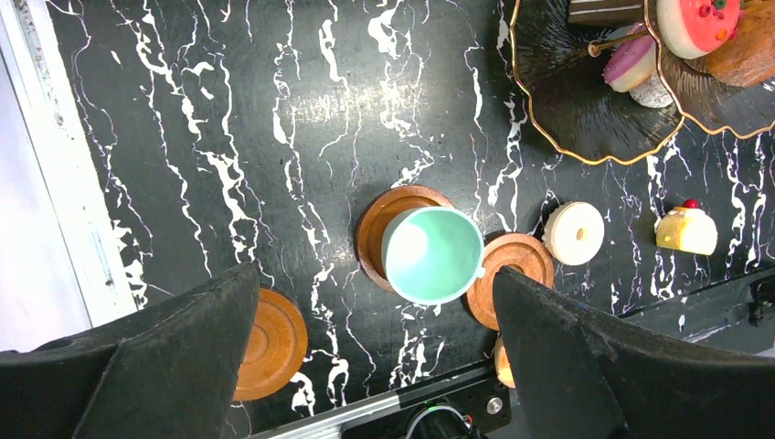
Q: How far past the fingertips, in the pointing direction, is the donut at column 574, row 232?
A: Approximately 0.180 m.
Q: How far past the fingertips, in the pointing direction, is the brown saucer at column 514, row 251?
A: Approximately 0.168 m.
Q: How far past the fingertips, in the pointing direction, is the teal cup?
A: Approximately 0.156 m.
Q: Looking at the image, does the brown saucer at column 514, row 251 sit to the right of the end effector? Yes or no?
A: Yes.
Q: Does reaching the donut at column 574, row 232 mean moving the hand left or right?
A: Right.
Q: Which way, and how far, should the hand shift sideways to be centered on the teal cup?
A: Right 0.053 m.
